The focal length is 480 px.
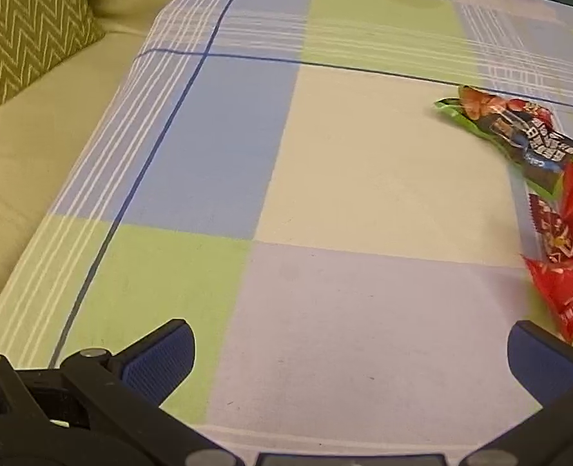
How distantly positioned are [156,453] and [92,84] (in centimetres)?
97.0

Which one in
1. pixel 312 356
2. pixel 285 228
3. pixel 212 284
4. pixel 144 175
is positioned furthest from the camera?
pixel 144 175

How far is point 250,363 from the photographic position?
0.674 ft

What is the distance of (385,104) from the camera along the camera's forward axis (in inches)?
12.81

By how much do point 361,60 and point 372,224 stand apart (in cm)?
17.1

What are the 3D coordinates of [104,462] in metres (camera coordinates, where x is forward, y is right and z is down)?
(0.061, -0.027, 0.033)

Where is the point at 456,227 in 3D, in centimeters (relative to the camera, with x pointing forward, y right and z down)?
(25.6, 9.4, -0.3)

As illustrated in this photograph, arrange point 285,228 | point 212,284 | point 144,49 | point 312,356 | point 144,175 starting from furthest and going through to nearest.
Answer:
point 144,49 > point 144,175 > point 285,228 > point 212,284 > point 312,356

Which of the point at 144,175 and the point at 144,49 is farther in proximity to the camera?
the point at 144,49

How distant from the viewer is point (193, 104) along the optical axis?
0.321 metres

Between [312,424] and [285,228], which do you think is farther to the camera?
[285,228]

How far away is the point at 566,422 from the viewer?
0.208 ft

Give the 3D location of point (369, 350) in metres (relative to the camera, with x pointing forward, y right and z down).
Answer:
(0.210, 0.036, 0.053)

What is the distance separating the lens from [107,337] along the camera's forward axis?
211 mm

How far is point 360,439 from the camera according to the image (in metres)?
0.183

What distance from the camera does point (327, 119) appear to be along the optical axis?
12.34 inches

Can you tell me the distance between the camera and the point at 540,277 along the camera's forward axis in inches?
8.13

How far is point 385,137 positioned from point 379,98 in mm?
44

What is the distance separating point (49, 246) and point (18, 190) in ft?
1.877

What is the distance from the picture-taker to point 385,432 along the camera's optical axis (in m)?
0.185

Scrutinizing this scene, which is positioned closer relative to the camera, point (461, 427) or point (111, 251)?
point (461, 427)

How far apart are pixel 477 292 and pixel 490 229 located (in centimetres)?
4.6

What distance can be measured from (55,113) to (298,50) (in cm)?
66.0
